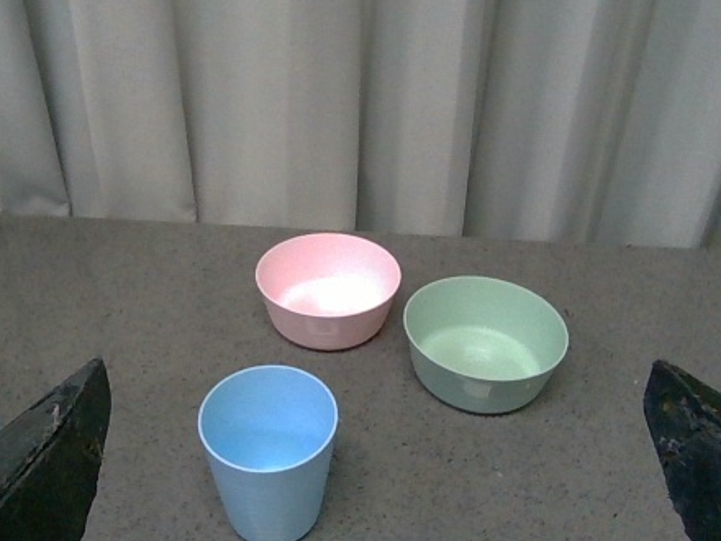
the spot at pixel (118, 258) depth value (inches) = 25.0
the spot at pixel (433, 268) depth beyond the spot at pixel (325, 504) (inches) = 9.1
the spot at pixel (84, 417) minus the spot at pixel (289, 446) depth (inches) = -13.3
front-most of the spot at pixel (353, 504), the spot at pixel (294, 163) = spot at pixel (353, 504)
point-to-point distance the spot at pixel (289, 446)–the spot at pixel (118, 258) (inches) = 12.3
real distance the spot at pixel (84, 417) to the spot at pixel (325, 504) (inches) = 13.9
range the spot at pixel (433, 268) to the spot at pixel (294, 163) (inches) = 6.8
